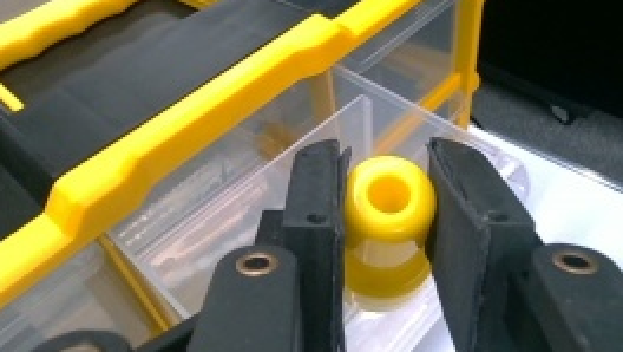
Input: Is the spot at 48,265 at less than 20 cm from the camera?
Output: Yes.
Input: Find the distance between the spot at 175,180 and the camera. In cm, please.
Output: 20.3 cm.
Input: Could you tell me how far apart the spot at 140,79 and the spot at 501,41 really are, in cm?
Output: 141.5 cm.
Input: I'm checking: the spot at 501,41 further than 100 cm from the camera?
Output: Yes.
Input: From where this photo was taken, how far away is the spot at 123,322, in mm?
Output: 218 mm.
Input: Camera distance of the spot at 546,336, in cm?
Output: 6.5 cm.
